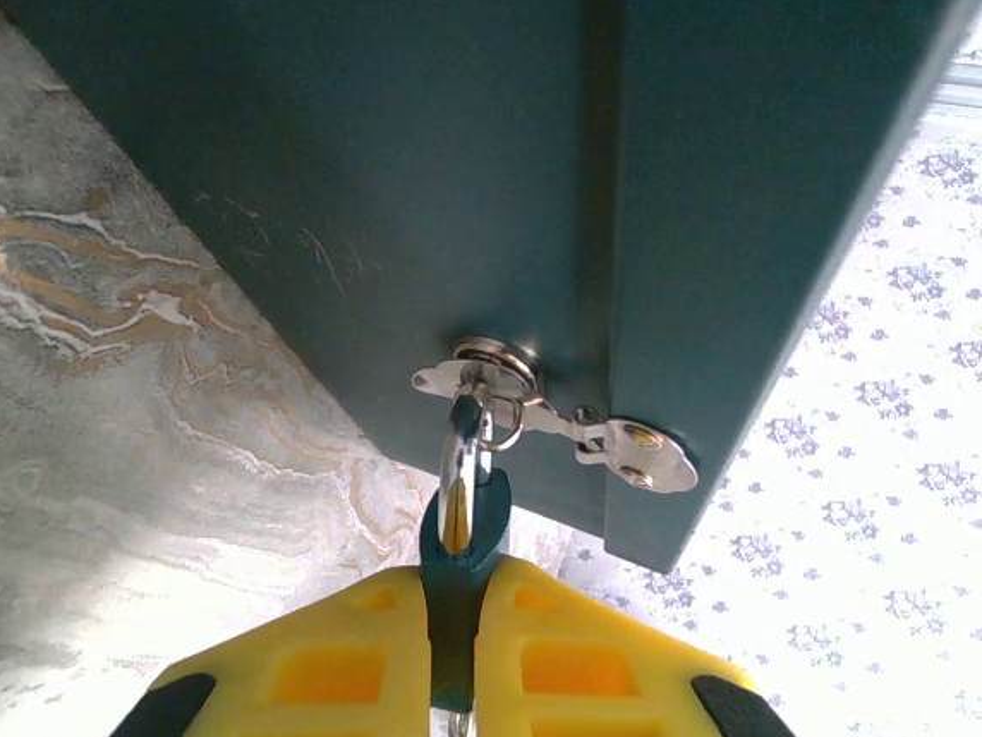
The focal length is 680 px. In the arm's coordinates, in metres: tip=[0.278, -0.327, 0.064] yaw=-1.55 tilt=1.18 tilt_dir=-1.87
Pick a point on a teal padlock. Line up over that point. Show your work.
Teal padlock: pixel (466, 542)
Where the gripper would land: (174, 490)
Error right in the picture ≈ 0.001 m
Error up in the picture ≈ 0.015 m (measured parallel to the ground, though from here the point appears below the landing spot)
Picture right, in the arm's axes = (cos(yaw), sin(yaw)) = (cos(-1.55), sin(-1.55)) = (0.021, -1.000)
Picture up, in the arm's axes = (-sin(yaw), cos(yaw)) = (1.000, 0.021)
Move = error right · picture right + error up · picture up = 0.001 · (0.021, -1.000) + 0.015 · (1.000, 0.021) = (0.015, -0.001) m
Goal = tip + move = (0.278, -0.327) + (0.015, -0.001) = (0.293, -0.328) m
Distance to move = √(0.015² + (-0.001)²) = 0.015 m
Lined up to begin with (within 0.02 m)? 0.015 < 0.02, so yes
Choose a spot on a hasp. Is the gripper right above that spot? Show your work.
Hasp: pixel (579, 432)
Where the gripper would land: (174, 490)
Error right in the picture ≈ 0.025 m
Error up in the picture ≈ 0.013 m
Picture right, in the arm's axes = (cos(yaw), sin(yaw)) = (cos(-1.55), sin(-1.55)) = (0.021, -1.000)
Picture up, in the arm's axes = (-sin(yaw), cos(yaw)) = (1.000, 0.021)
Move = error right · picture right + error up · picture up = 0.025 · (0.021, -1.000) + 0.013 · (1.000, 0.021) = (0.014, -0.025) m
Goal = tip + move = (0.278, -0.327) + (0.014, -0.025) = (0.292, -0.352) m
Distance to move = √(0.014² + (-0.025)²) = 0.029 m
Lined up (within 0.02 m)? 0.029 ≥ 0.02, so no
